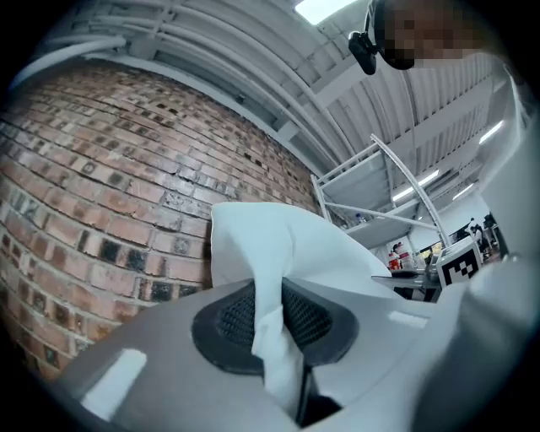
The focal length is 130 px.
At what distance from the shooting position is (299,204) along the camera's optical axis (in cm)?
82.1

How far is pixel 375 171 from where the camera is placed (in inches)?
31.99

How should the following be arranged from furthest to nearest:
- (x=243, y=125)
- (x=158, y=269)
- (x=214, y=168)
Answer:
(x=243, y=125) → (x=214, y=168) → (x=158, y=269)

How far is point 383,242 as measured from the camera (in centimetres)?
102.7

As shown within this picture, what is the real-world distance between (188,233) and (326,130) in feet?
5.660

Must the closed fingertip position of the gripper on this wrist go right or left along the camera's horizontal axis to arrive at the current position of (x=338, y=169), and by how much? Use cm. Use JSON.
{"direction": "right", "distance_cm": 52.5}

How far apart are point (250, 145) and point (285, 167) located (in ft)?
1.089

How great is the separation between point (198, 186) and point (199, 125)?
0.395 m

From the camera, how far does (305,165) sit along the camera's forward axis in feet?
4.373

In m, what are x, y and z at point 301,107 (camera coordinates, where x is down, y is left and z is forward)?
(-1.047, -0.317, 0.998)

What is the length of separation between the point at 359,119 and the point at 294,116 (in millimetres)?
1075

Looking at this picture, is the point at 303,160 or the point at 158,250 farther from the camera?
the point at 303,160

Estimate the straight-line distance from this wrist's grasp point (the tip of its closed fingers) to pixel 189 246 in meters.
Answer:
0.292

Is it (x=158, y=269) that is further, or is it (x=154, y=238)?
(x=154, y=238)

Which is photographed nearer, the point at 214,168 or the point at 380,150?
the point at 214,168

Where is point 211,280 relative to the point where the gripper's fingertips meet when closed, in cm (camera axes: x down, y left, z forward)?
(12.0, 16.0, 18.8)

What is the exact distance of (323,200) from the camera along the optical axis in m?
0.898

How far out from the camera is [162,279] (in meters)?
0.223

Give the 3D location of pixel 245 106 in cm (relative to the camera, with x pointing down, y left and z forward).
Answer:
(-135.2, 29.6, 128.7)

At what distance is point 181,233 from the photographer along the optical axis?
0.988 ft

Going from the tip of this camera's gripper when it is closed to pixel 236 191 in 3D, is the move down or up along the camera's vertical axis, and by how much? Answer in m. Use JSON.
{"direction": "up", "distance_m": 0.148}

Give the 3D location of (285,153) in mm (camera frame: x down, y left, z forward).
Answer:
(-563, -153, 1095)

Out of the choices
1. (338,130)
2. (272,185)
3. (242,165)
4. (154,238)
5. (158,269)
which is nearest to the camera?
(158,269)

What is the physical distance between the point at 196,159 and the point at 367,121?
2288 millimetres

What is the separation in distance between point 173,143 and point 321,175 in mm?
1715

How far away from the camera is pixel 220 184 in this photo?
0.465 meters

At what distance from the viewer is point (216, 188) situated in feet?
1.453
